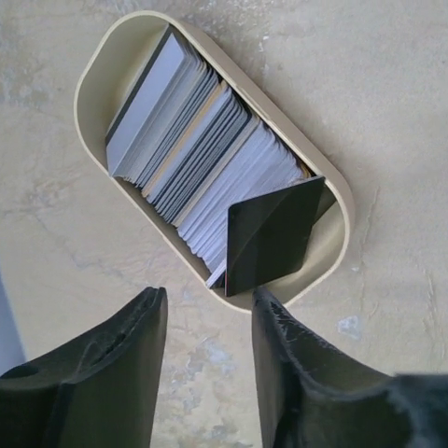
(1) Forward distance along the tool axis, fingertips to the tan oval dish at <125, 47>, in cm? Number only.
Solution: 17
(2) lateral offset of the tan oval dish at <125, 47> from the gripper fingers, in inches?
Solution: left: 2
